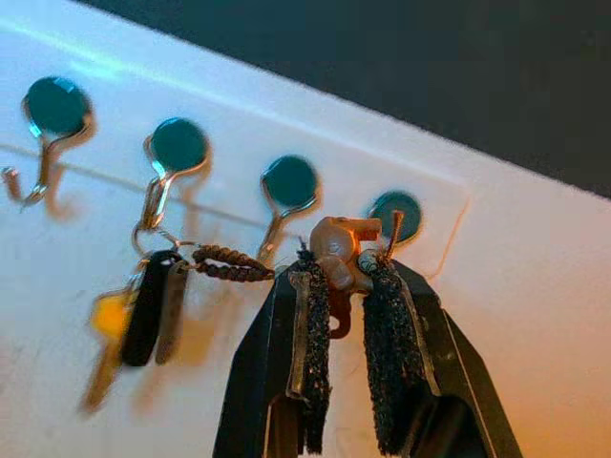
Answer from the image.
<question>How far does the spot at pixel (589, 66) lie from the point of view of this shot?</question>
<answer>It's 16.3 cm away.</answer>
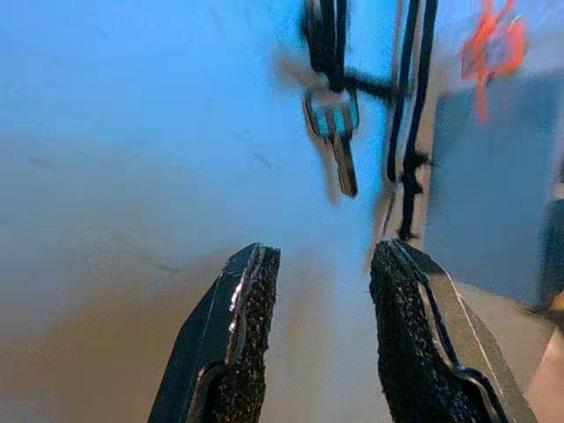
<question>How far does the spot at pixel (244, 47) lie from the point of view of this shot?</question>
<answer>It's 10.1 cm away.</answer>
